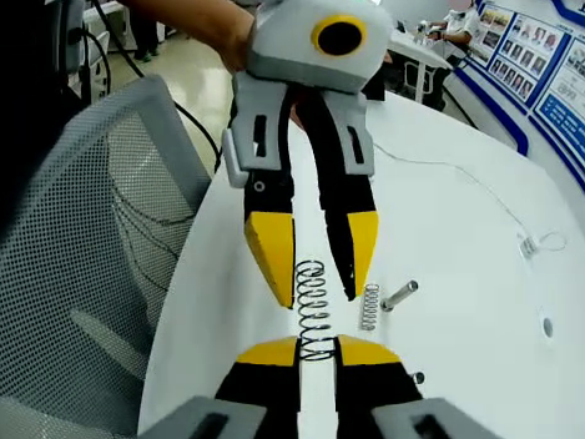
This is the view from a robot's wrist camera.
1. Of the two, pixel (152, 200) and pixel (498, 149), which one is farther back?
pixel (498, 149)
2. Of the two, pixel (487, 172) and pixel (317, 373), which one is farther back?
pixel (487, 172)
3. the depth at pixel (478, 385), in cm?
21.4 cm
